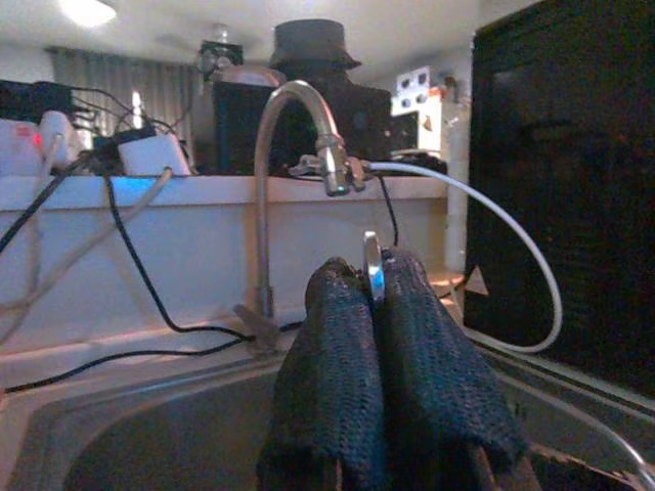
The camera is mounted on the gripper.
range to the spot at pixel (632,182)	42.2 centimeters
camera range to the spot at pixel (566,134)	47.1 centimeters
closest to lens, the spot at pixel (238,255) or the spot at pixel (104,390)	The spot at pixel (104,390)
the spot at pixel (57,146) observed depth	43.7 centimeters
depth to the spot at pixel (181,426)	44.9 centimeters
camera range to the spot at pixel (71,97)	47.5 centimeters
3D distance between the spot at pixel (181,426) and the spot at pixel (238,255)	21.4 centimeters
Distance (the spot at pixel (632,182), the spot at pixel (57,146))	60.5 centimeters
